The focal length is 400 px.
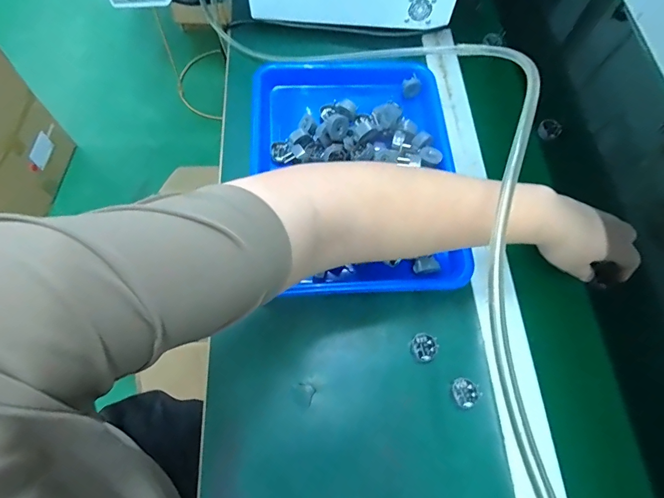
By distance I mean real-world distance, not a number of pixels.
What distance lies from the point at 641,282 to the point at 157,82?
180.6 centimetres

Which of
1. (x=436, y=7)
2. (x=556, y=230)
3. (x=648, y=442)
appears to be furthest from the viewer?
(x=648, y=442)

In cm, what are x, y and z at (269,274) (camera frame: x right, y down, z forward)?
(-3.9, 1.6, 24.9)

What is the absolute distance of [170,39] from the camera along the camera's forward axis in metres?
1.645

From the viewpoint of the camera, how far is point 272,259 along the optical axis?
24.6cm

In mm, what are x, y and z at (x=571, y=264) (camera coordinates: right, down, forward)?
(258, 17, 428)

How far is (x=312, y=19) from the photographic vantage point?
0.608 metres

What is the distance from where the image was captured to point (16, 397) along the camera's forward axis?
14.2 cm

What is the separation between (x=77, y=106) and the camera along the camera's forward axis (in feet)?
5.748

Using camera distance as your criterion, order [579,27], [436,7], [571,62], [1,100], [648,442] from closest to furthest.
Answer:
[436,7] < [648,442] < [579,27] < [1,100] < [571,62]

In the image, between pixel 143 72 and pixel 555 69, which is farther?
pixel 143 72

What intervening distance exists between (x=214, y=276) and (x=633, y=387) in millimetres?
886

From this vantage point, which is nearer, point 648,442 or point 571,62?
point 648,442

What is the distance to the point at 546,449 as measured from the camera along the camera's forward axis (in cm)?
39.0

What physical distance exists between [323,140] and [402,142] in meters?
0.101

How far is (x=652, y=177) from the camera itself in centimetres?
102.3

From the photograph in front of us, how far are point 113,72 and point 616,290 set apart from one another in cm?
201.6

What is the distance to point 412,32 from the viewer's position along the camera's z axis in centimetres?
61.1

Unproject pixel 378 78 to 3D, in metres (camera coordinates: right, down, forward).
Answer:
(0.066, -0.246, 0.573)

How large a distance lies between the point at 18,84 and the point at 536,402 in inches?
56.90

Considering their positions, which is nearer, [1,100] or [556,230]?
[556,230]

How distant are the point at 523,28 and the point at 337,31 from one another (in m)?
0.786

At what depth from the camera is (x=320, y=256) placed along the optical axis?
0.291m
